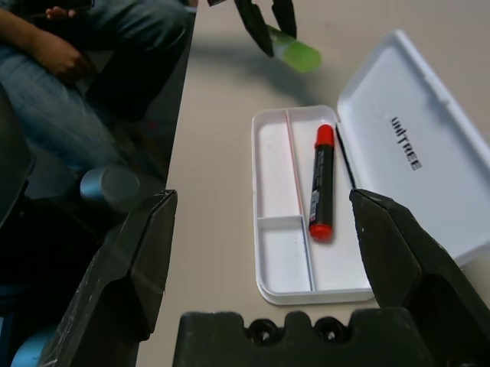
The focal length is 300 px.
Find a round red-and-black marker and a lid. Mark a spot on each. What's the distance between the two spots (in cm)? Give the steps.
Round red-and-black marker: pixel (320, 227), depth ~ 23.1 cm
Lid: pixel (416, 152), depth ~ 21.1 cm
Offset across the image ~ 8.4 cm
Depth offset = 23.1 - 21.1 = 2.0 cm
Total distance = sqrt(offset across the image**2 + depth offset**2) = sqrt(8.4**2 + 2.0**2) = 8.6 cm
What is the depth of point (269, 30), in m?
0.329
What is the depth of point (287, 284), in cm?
21.7
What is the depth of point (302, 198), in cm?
26.4
